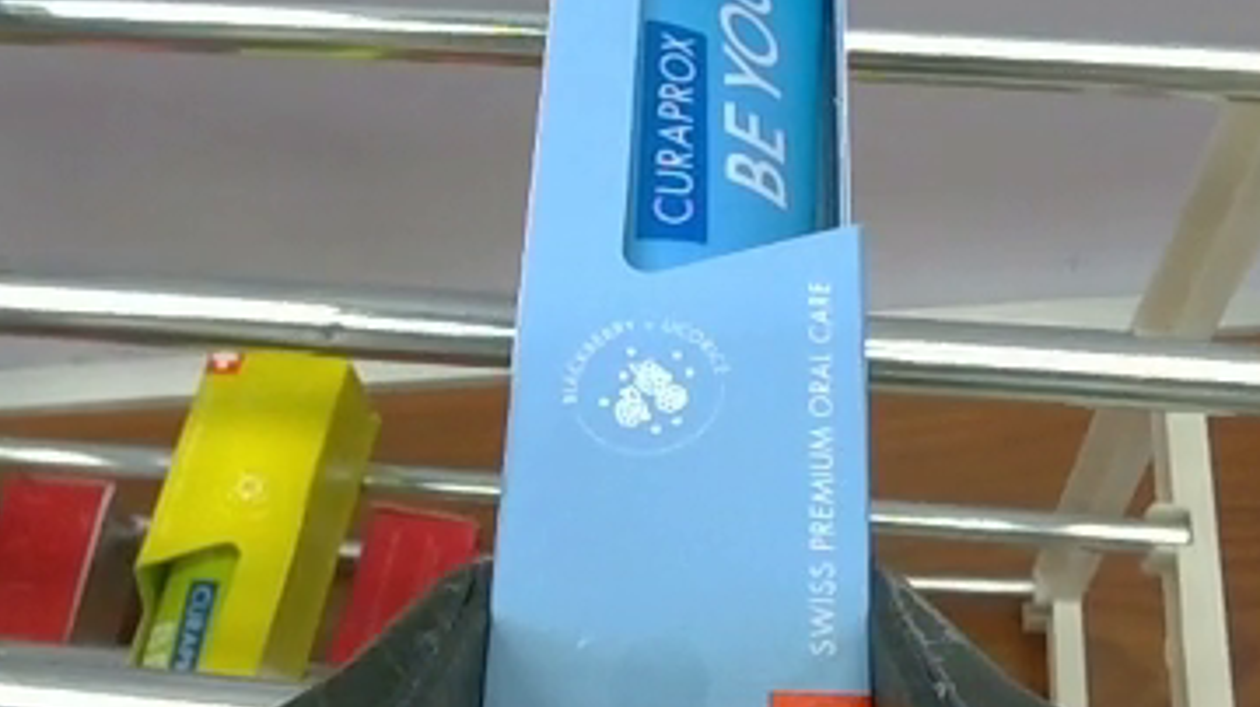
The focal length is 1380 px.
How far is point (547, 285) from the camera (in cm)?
14.7
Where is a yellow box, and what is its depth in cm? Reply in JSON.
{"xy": [278, 442], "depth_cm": 32.4}
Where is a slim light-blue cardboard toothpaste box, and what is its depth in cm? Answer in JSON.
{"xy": [680, 593], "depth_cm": 13.0}
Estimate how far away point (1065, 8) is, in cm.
48.9
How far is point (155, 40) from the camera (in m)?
0.221
